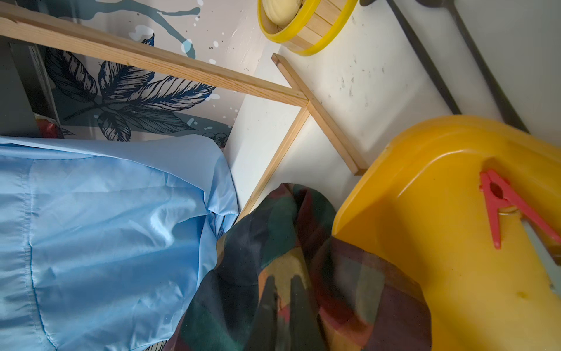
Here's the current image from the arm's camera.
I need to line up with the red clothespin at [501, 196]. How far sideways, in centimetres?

Best guess: 16.7cm to the right.

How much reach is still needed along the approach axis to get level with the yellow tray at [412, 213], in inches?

The yellow tray at [412, 213] is 4.0in ahead.

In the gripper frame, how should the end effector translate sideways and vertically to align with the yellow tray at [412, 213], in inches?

You'd move 5.2in to the right and 1.4in down.

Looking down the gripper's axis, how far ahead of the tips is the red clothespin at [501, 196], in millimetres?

Looks like 65mm.

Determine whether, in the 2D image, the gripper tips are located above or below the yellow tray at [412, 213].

The gripper tips appear below the yellow tray at [412, 213] in the 2D image.

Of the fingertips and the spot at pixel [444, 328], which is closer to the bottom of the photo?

The spot at pixel [444, 328] is closer to the bottom edge than the fingertips.

